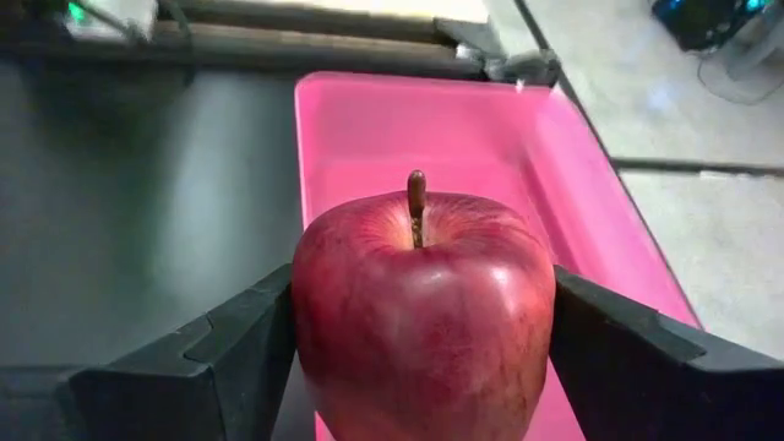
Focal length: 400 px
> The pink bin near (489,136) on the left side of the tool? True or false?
false
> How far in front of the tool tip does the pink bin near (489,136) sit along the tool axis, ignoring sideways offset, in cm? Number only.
20.6
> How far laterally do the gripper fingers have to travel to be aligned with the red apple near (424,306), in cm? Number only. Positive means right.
-0.4
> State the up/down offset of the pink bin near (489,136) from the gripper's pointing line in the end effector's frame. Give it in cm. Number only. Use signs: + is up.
0.8
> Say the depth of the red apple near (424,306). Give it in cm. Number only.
7.3
